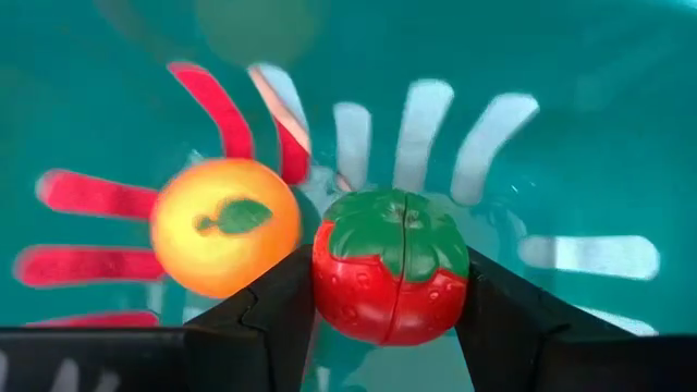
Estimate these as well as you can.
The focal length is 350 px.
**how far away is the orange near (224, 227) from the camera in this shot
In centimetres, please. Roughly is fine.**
Approx. 11 centimetres.

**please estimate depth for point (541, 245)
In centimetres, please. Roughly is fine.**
Approx. 15 centimetres.

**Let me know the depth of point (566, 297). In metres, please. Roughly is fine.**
Approx. 0.14 metres.

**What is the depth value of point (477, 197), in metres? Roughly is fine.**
Approx. 0.16 metres.

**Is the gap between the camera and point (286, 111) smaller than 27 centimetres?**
Yes.

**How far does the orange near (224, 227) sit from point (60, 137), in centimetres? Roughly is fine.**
Approx. 6 centimetres.

